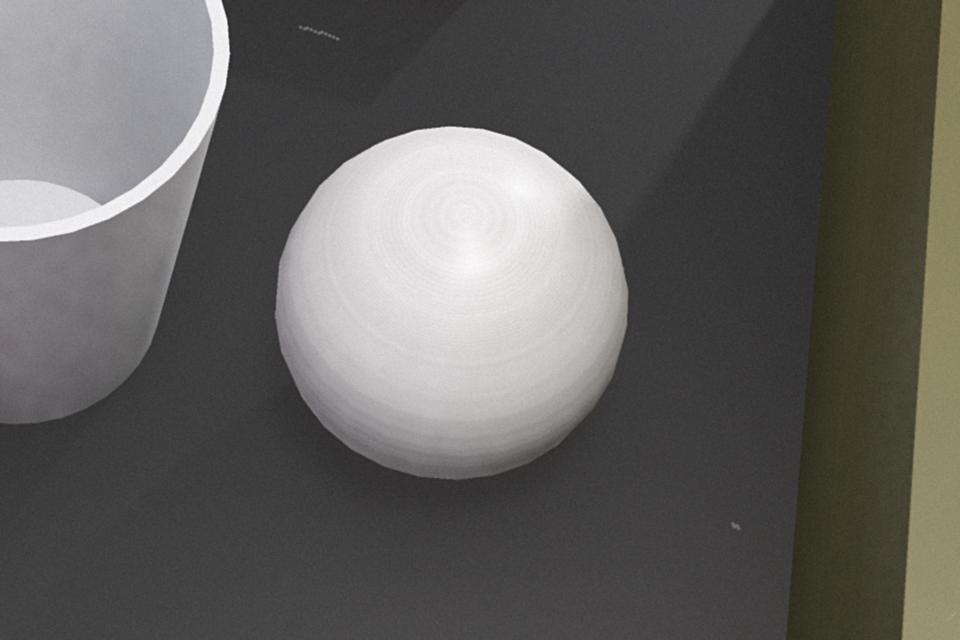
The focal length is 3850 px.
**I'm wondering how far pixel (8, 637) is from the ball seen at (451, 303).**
12.1 cm.

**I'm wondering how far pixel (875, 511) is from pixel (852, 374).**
7.1 cm.

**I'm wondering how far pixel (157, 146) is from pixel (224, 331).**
5.0 cm.

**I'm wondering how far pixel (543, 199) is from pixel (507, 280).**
2.1 cm.

